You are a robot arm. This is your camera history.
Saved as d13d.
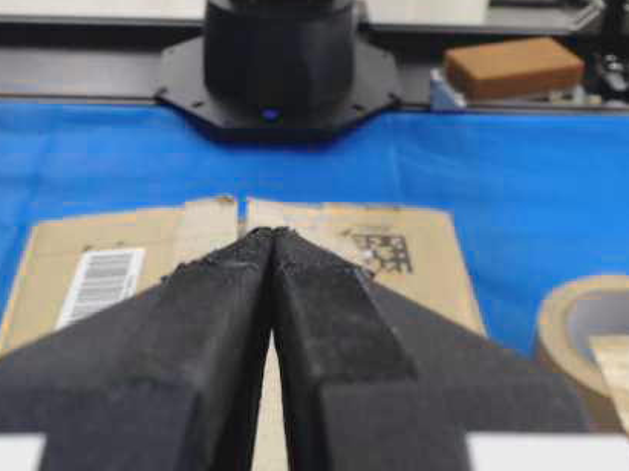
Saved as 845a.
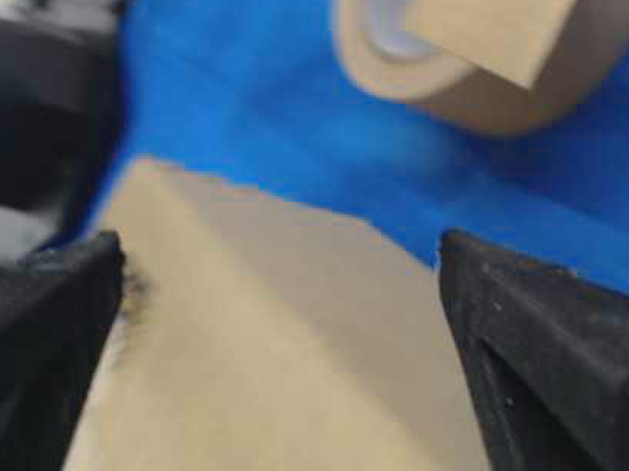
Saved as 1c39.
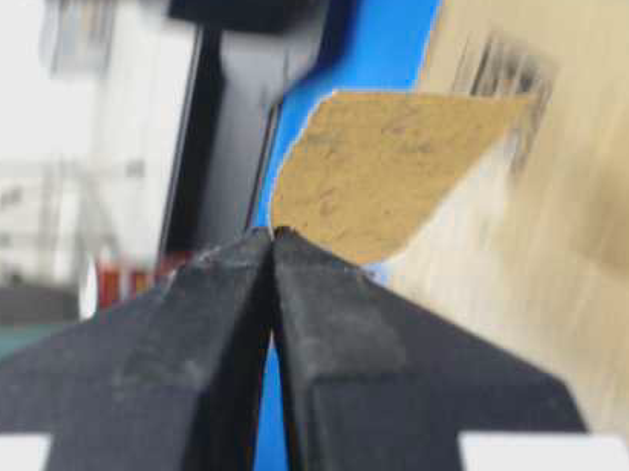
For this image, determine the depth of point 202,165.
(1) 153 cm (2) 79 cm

(2) 79 cm

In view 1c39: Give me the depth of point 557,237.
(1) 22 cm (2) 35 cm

(1) 22 cm

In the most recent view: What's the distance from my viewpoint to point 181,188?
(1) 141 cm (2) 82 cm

(2) 82 cm

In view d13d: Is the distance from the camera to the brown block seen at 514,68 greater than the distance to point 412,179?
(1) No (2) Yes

(2) Yes

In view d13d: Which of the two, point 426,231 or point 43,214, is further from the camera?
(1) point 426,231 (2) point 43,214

(2) point 43,214

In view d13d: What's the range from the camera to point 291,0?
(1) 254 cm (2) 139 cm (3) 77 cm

(3) 77 cm

